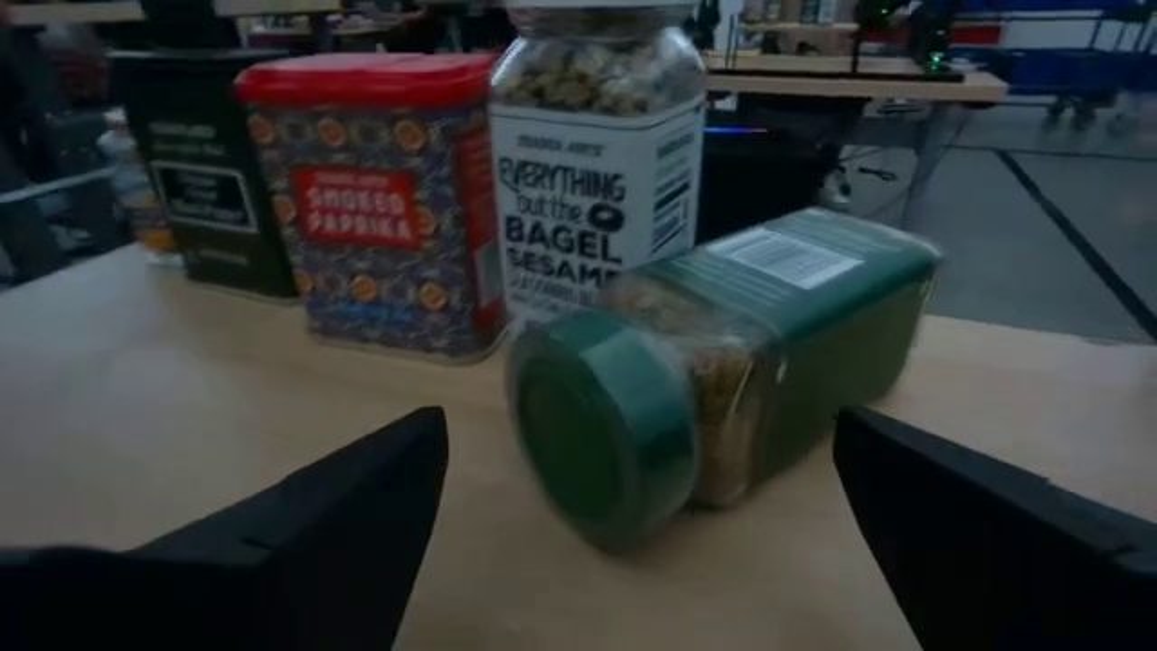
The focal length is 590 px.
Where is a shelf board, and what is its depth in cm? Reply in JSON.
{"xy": [181, 416], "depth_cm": 15.8}
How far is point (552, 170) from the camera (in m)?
0.135
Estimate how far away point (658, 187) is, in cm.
13.1
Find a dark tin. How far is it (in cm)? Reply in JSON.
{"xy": [199, 163], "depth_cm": 19.4}
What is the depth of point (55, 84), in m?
1.739
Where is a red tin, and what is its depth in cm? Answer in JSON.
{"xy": [371, 199], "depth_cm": 15.8}
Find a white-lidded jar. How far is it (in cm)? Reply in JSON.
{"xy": [597, 163], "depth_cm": 12.8}
